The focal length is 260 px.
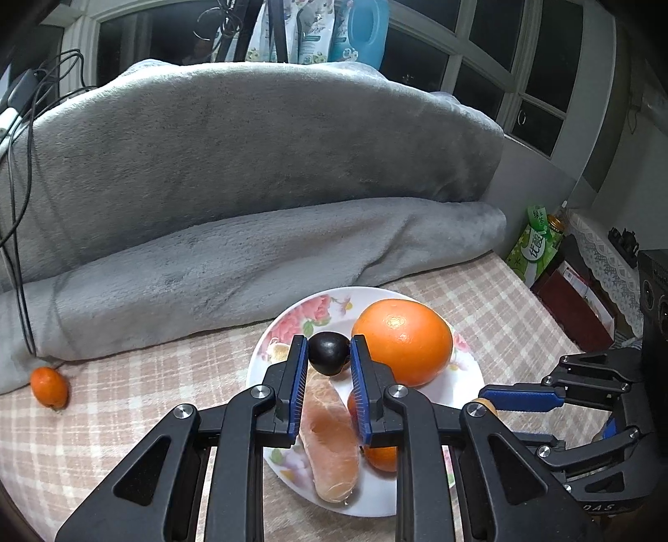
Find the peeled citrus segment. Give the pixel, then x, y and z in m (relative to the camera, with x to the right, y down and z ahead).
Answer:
[332, 442], at (0.002, 0.096, 0.127)

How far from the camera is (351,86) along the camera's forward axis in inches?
6.42

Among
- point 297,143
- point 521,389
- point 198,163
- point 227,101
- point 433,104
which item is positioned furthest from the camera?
point 433,104

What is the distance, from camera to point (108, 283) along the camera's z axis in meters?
0.14

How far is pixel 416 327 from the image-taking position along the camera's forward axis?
0.523 feet

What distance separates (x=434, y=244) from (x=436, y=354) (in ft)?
0.53

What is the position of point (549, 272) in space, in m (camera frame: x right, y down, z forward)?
(0.621, -0.011, 0.525)

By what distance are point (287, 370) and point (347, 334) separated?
4.71 inches

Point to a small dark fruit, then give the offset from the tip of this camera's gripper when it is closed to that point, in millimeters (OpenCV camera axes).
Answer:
[329,353], offset (0, 2, -12)

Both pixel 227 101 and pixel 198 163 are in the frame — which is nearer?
pixel 227 101

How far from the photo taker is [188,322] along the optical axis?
181 mm

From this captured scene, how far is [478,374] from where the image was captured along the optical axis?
174mm

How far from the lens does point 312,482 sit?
4.41 inches

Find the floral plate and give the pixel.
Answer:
(292,329)

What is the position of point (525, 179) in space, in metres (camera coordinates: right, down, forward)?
(0.423, -0.209, 0.404)

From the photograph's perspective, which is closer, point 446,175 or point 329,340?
point 329,340

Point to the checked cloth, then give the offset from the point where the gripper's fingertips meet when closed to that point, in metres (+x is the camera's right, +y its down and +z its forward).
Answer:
(138, 400), offset (-0.150, 0.063, 0.013)

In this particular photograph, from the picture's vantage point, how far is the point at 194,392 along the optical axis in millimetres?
163

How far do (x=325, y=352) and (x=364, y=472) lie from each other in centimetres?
9.6

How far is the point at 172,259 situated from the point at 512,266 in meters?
0.78

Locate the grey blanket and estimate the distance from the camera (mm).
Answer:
(234, 184), 183 mm

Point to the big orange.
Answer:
(403, 342)

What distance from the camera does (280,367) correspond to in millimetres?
97
